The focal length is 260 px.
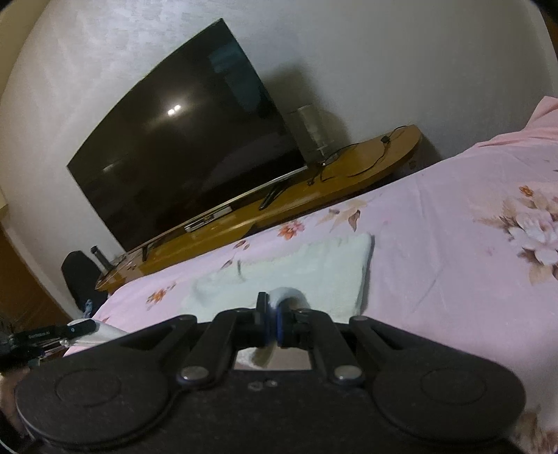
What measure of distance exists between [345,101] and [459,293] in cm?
101.4

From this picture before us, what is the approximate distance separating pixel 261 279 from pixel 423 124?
1065mm

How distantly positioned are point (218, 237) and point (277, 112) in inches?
20.99

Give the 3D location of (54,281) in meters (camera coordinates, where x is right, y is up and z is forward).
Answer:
(-2.562, -0.534, 2.188)

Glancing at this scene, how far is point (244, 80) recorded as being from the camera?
80.4 centimetres

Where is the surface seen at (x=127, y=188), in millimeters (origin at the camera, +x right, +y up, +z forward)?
(-720, 236, 1120)

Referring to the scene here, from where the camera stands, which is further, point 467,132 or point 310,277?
point 467,132

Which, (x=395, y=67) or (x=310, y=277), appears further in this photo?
(x=395, y=67)

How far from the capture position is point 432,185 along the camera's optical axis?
42.4 centimetres

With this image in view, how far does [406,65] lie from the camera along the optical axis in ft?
2.742

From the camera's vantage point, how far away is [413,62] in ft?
2.683

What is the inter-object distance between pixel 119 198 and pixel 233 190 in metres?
0.639

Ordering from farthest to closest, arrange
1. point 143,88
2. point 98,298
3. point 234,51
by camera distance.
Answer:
point 98,298, point 143,88, point 234,51

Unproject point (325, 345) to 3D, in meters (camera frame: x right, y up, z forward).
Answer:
(0.016, -0.033, 0.071)

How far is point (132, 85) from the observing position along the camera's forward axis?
110.7 cm

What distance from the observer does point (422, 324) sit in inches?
9.35

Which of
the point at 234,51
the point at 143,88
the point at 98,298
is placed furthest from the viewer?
the point at 98,298

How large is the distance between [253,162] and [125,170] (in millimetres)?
643

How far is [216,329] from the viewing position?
0.082 metres

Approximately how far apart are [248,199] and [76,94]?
1.450m

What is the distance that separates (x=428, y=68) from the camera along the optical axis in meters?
0.812

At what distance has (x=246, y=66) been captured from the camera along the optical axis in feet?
2.538

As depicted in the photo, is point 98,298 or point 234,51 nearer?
point 234,51
